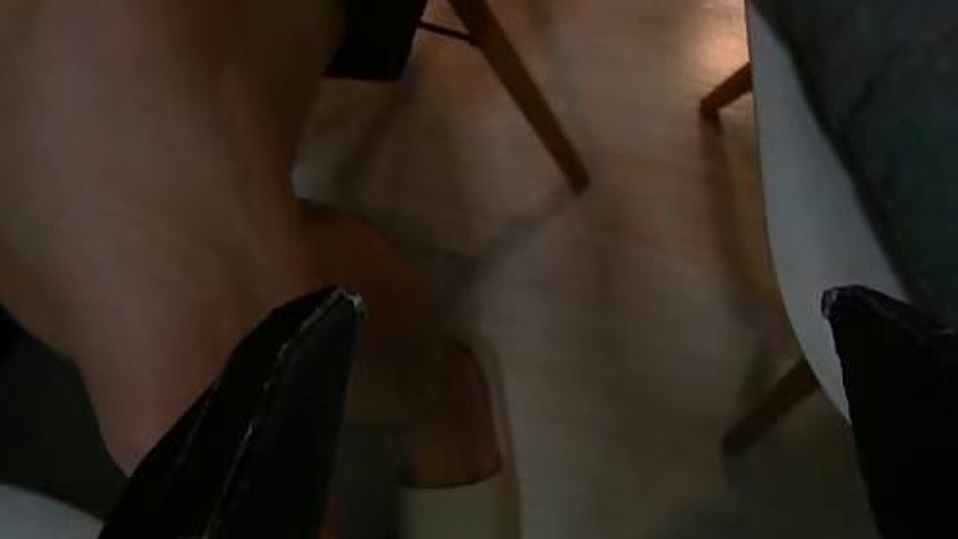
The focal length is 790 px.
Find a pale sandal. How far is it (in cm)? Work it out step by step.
Position in the image: (460, 534)
Opposite edges: (403, 493), (518, 493)
Span in pixels = 518 - 403 = 115 px
Real span: about 10.6 cm
Depth = focal length * real span / span in pixels = 790 * 10.6 / 115 = 72.8 cm
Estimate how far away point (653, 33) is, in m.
0.898
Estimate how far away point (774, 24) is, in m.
0.357
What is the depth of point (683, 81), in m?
0.873
